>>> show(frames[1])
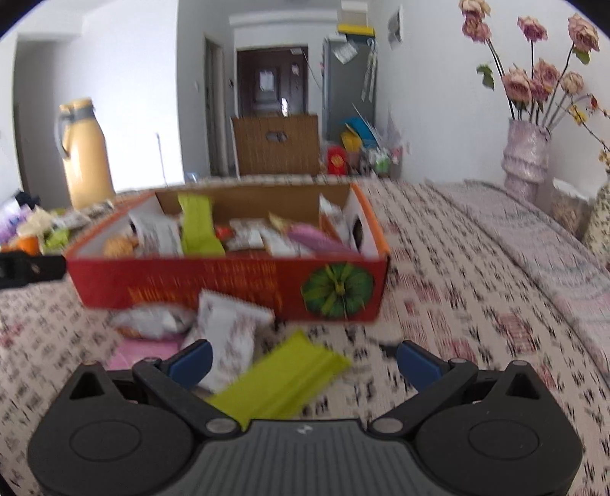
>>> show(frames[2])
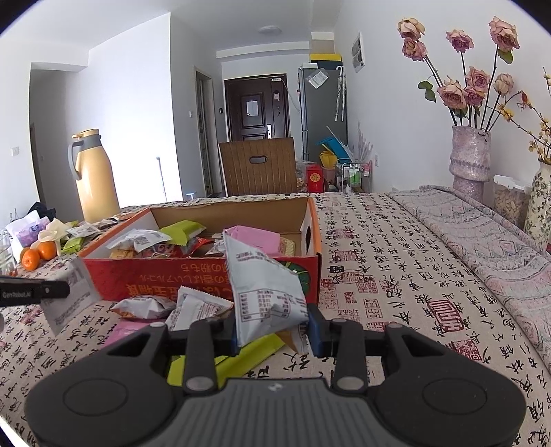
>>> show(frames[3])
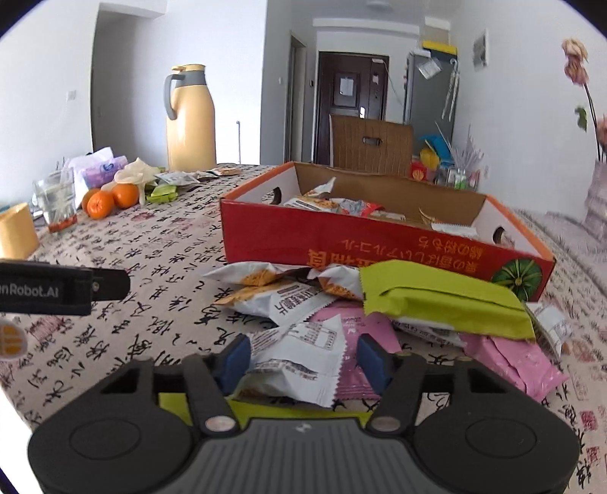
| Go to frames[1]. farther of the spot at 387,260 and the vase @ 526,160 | the vase @ 526,160 |
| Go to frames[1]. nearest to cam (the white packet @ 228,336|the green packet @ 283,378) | the green packet |
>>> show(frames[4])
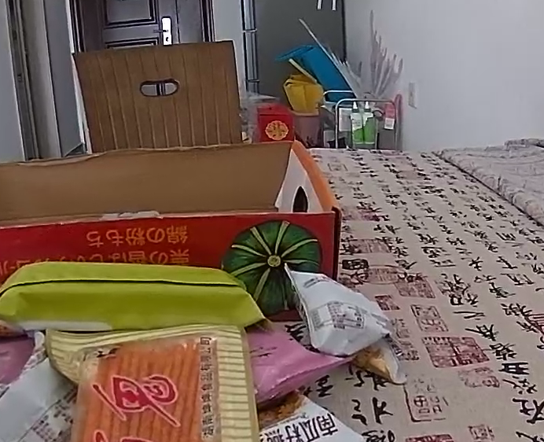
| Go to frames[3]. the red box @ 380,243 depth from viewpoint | 22.6 centimetres |
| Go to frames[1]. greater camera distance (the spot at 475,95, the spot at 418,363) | the spot at 475,95 |
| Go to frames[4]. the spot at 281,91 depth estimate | 317.3 centimetres |
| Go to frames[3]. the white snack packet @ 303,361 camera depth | 12.1 centimetres |
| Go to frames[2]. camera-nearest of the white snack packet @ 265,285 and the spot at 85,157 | the white snack packet @ 265,285 |
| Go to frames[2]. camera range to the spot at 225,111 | 427.5 centimetres |
